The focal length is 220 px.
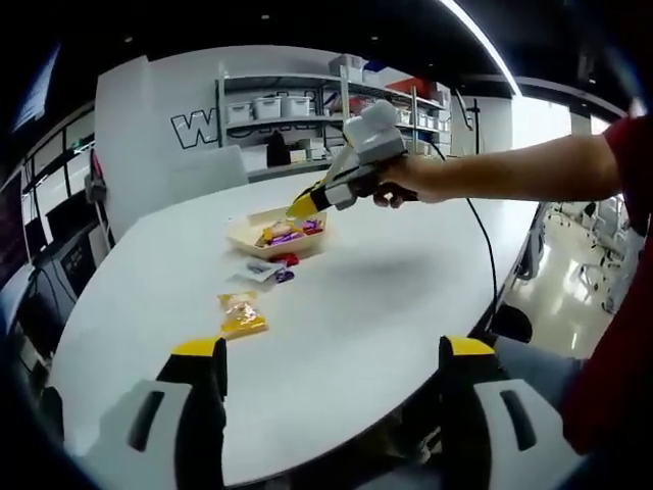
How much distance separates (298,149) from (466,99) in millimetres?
4817

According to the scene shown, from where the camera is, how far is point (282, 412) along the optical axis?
0.14 metres

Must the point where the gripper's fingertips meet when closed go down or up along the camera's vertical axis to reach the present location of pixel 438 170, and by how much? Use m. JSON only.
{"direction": "up", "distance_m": 0.146}

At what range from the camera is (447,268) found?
0.30 meters

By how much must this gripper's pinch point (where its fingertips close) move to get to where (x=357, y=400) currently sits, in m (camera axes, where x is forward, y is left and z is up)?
(0.020, -0.025, -0.079)

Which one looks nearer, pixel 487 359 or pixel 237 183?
pixel 487 359

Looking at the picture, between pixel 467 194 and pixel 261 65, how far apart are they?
310.0 centimetres

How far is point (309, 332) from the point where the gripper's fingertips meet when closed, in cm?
10.7

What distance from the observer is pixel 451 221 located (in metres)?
0.48

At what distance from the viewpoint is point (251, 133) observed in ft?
7.75

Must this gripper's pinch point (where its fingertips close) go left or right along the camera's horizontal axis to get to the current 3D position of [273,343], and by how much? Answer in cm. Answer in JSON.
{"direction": "left", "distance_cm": 5.8}

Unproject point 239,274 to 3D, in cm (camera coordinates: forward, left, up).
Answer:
(32.3, 14.8, -4.7)

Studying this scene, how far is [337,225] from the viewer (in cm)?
48.5

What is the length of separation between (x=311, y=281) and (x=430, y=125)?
423.2 centimetres

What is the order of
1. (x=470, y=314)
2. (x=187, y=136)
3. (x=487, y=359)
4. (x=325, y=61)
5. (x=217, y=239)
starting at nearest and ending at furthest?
(x=487, y=359)
(x=470, y=314)
(x=217, y=239)
(x=187, y=136)
(x=325, y=61)

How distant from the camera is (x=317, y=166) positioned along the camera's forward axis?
2.68m

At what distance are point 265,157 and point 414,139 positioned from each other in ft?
8.28

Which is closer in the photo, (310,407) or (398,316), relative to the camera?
(310,407)

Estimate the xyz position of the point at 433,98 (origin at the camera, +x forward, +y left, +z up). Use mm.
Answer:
(3423, -2162, 3104)

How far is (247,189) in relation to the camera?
99.1 centimetres

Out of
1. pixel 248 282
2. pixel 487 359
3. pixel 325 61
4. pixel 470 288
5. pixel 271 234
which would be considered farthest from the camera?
pixel 325 61

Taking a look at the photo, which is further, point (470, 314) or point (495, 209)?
point (495, 209)

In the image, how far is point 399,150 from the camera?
24.5 centimetres

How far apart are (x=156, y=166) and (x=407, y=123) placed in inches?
145.11

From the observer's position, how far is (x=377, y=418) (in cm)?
12.8

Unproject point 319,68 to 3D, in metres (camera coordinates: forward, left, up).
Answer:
(2.427, 0.169, 2.624)

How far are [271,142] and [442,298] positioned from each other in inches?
106.38
